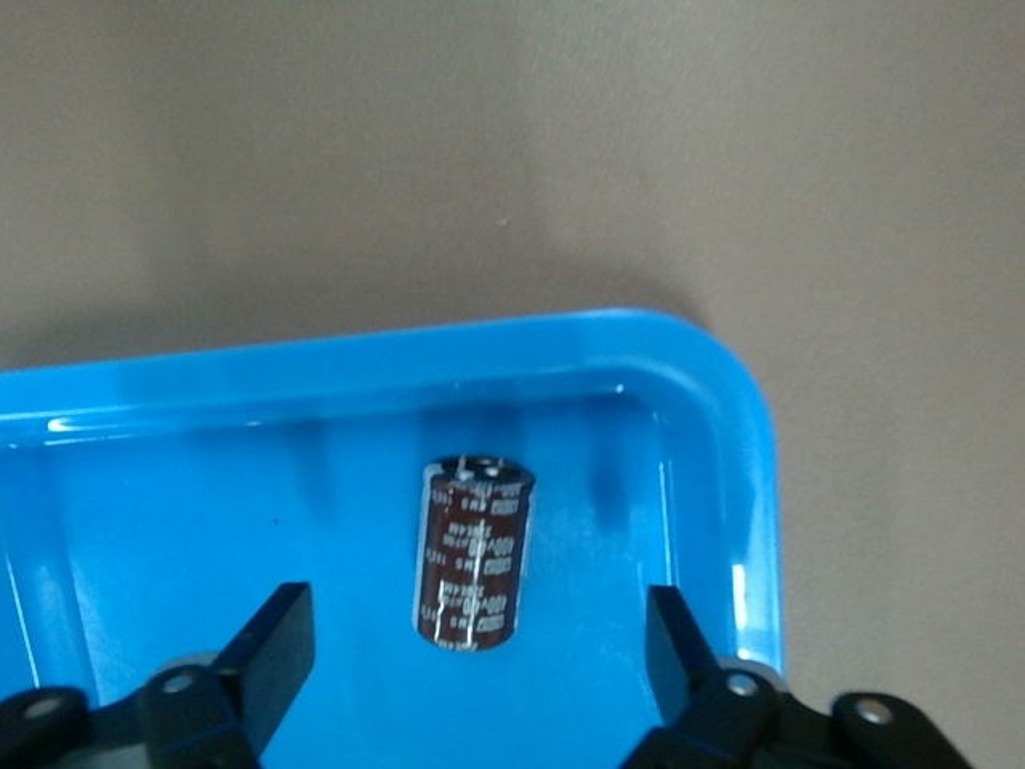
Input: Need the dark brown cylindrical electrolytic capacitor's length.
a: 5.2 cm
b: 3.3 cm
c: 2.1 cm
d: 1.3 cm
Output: a
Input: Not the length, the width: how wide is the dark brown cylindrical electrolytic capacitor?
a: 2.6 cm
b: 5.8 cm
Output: a
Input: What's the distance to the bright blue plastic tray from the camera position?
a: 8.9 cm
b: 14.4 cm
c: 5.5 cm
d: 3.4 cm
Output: b
